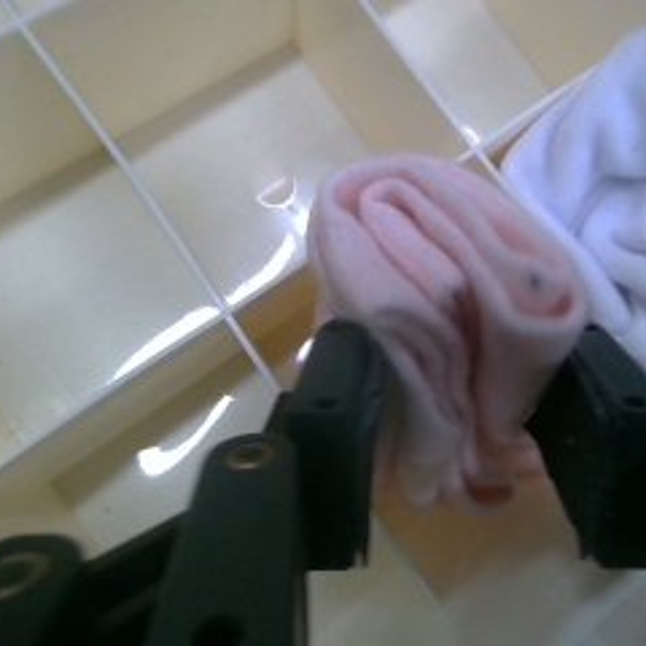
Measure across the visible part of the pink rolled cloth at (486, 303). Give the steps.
True size: about 2.9 cm
Edges: (386, 353), (572, 261)
Apparent size = sqrt((572 - 386)^2 + (353 - 261)^2) = 208 px
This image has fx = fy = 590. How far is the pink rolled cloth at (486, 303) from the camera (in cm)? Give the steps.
Distance from the camera = focal length * true size / apparent size = 590 * 2.9 / 208 = 8.2 cm
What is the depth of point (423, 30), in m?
0.17
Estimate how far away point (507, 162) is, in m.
0.12
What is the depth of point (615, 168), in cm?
11.9
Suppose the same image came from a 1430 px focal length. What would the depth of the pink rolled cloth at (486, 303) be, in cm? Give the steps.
Distance from the camera = focal length * true size / apparent size = 1430 * 2.9 / 208 = 19.9 cm
